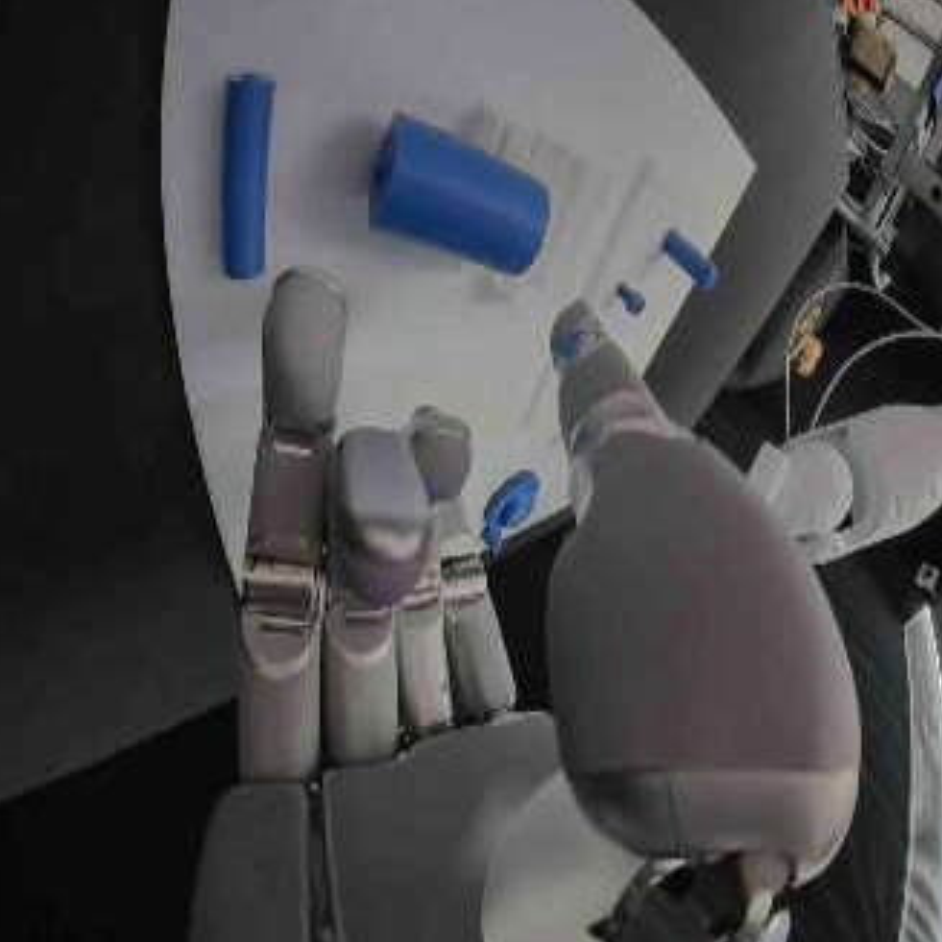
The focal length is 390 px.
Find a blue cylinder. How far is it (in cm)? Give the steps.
Pixel: (442, 191)
Opposite edges: (443, 245), (478, 150)
Size in pixels = √((478 - 443)² + (245 - 150)²) = 101 px
Physical size ≈ 2.8 cm
Depth = focal length × physical size / size in pixels = 390 × 2.8 / 101 = 10.8 cm
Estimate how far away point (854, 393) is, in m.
2.133
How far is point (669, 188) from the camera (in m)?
0.212
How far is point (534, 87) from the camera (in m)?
0.124
